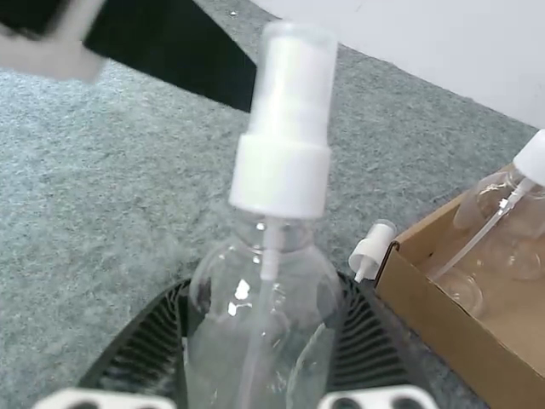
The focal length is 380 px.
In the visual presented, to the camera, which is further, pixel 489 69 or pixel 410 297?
pixel 489 69

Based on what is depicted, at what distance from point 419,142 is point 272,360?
385 millimetres

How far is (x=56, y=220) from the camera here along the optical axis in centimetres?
29.4

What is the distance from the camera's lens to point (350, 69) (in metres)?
0.542

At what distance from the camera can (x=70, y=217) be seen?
0.973 feet

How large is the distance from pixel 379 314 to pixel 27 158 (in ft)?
1.133

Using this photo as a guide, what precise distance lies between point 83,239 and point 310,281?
0.232 meters

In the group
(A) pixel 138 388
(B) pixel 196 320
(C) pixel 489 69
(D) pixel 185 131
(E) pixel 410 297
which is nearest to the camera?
(A) pixel 138 388

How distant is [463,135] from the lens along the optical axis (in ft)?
1.474

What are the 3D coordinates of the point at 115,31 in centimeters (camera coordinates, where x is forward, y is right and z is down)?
(9.4, -4.0, -4.2)

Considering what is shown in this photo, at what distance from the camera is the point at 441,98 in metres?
0.497

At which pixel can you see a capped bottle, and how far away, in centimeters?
[268,255], 10.2 centimeters

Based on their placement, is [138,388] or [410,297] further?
[410,297]

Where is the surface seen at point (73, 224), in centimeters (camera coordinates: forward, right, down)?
(29.2, -15.6, 1.4)

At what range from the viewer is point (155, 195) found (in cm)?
31.0

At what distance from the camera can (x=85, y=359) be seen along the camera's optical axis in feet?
0.742

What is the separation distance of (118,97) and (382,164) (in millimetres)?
283

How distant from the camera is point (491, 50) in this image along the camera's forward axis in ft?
1.652
